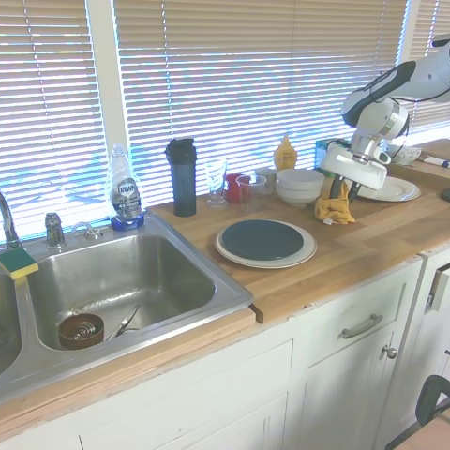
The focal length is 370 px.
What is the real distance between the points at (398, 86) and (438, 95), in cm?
8.3
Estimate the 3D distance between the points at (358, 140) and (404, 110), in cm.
14.1
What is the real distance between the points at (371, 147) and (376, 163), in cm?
5.4
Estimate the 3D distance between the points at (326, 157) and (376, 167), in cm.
15.4
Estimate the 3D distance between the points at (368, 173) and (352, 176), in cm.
5.1
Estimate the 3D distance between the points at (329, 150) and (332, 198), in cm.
14.3
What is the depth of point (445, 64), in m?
0.756
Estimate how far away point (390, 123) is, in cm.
98.3
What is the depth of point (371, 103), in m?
0.933
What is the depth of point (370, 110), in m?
0.970
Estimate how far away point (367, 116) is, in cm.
98.0
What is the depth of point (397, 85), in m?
0.849
